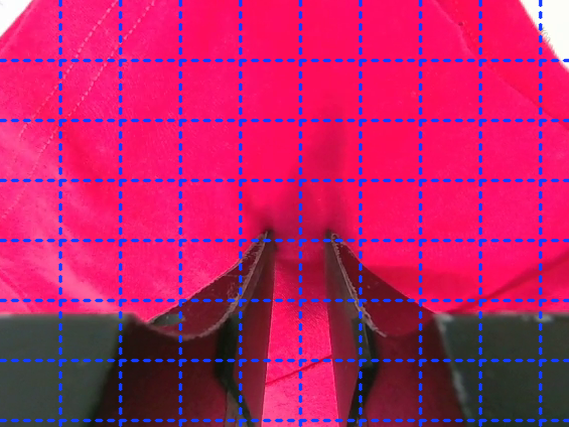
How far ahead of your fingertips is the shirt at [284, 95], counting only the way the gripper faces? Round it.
It's 3 centimetres.
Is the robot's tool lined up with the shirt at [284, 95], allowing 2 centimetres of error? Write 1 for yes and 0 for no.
0
